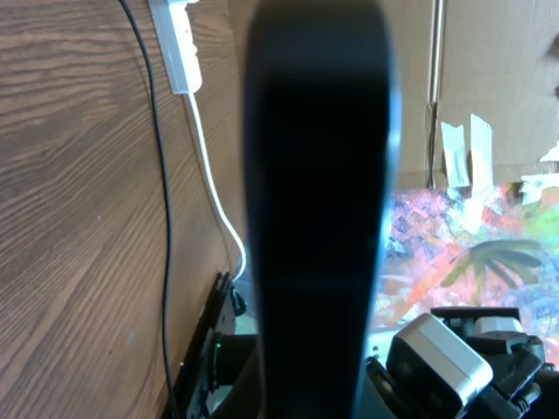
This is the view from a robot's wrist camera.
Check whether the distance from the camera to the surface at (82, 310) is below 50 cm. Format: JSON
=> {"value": true}
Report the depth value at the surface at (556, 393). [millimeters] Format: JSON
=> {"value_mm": 211}
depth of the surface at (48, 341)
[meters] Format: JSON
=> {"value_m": 0.266}
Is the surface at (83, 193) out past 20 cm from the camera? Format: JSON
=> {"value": true}
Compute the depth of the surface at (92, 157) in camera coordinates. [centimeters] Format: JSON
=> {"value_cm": 32.5}
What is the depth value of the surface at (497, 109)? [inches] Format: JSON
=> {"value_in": 33.3}
